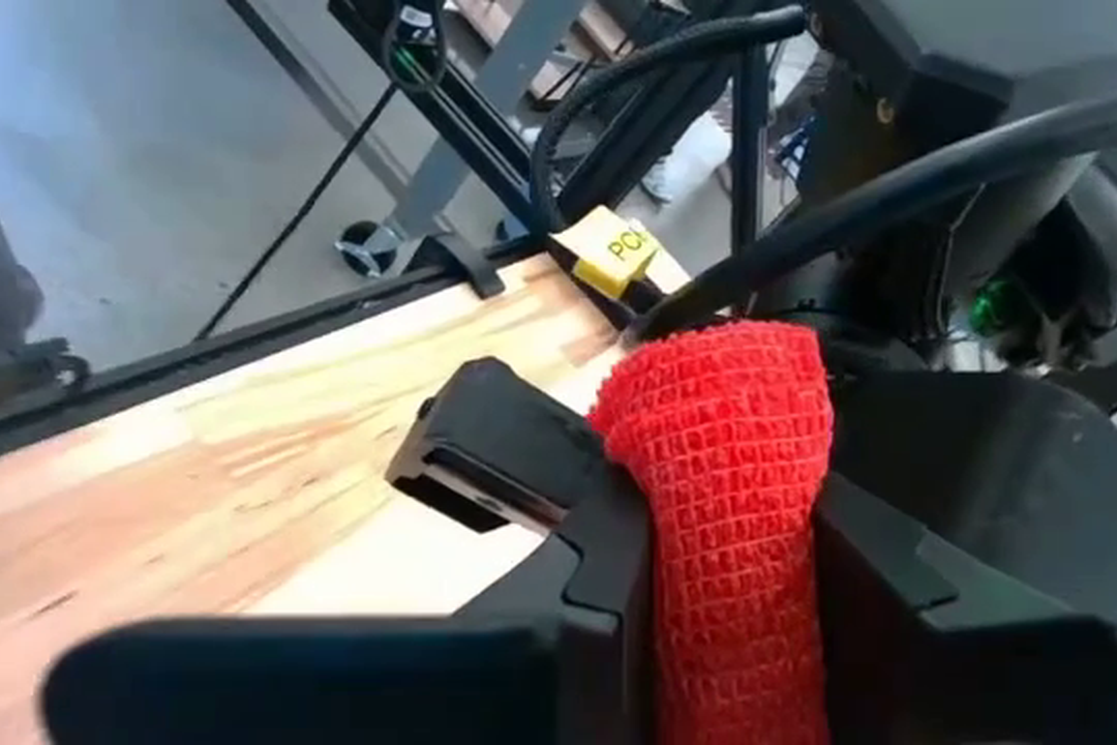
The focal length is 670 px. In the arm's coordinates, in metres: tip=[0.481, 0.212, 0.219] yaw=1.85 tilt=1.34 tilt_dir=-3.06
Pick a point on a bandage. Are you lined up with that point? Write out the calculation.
Bandage: pixel (718, 487)
Where the gripper would land if lowered straight down: below the image
Gap right in the image ≈ -0.015 m
Gap up in the image ≈ -0.019 m (as if seen from straight overhead; perspective puts the point's pixel above the landing spot)
Image right, in the arm's axes = (cos(yaw), sin(yaw)) = (cos(1.85), sin(1.85)) = (-0.276, 0.961)
Image up, in the arm's axes = (-sin(yaw), cos(yaw)) = (-0.961, -0.276)
Move = gap right × image right + gap up × image up = -0.015 × (-0.276, 0.961) + (-0.019) × (-0.961, -0.276) = (0.022, -0.009) m
New position = tip + move = (0.481, 0.212) + (0.022, -0.009) = (0.503, 0.203) m
Distance to move = √(0.022² + (-0.009)²) = 0.024 m
Lined up (within 0.02 m)? 0.024 ≥ 0.02, so no
